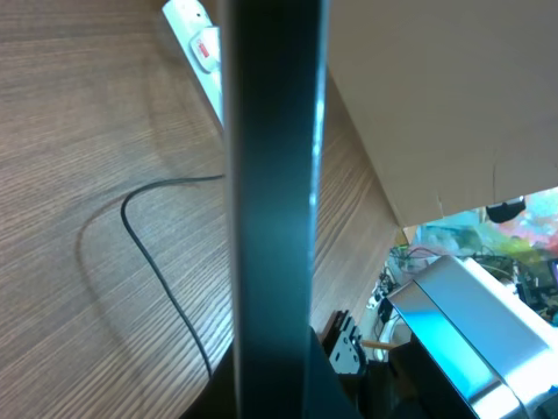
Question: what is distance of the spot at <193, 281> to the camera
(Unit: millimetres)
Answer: Estimated at 419 millimetres.

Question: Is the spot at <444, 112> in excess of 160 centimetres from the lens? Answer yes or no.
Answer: No

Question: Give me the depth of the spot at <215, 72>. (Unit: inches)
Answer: Maybe 19.5 inches.

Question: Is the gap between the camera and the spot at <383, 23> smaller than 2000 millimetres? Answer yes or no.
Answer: Yes

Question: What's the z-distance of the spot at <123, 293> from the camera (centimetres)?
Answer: Around 35.4 centimetres.

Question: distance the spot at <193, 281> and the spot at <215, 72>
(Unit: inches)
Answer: Around 10.6 inches.

